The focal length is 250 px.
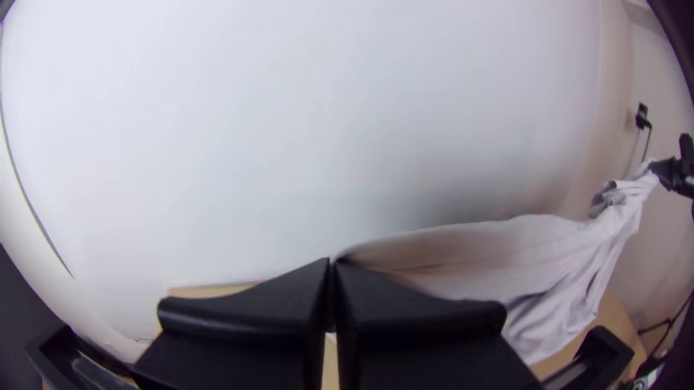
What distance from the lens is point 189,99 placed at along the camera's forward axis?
306 millimetres

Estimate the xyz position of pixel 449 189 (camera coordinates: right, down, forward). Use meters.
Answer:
(0.265, -0.018, 0.520)

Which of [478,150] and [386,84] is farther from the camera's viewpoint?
[478,150]

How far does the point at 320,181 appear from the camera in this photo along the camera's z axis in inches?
17.17

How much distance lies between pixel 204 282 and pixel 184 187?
0.253 m

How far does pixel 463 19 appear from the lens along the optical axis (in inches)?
12.32

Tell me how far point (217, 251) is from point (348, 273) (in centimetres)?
46.4

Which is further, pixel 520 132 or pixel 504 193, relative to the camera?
pixel 504 193

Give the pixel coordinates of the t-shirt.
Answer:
(492, 253)

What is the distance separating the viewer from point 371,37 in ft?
1.040

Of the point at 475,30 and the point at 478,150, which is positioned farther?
the point at 478,150

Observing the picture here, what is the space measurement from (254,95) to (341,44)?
148 millimetres

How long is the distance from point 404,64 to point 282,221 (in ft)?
1.155

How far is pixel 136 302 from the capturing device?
1.663 ft

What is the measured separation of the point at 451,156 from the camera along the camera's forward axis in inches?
18.56

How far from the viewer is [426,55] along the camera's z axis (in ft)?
1.137

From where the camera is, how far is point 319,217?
0.478 metres

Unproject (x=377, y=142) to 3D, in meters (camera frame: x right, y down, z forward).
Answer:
(0.080, -0.095, 0.418)
